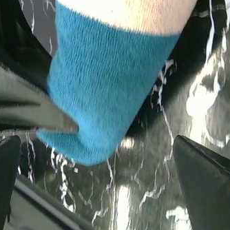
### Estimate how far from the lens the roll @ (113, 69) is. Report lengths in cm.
16.7 centimeters from the camera.

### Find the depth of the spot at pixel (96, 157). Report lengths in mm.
Close to 230 millimeters.

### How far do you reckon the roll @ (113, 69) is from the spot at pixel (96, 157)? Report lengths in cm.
roughly 9.1 centimeters

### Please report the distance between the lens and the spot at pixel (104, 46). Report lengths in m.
0.157 meters from the camera.

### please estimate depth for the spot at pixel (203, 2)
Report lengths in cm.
The depth is 18.8 centimeters.

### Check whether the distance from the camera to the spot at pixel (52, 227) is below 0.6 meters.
yes

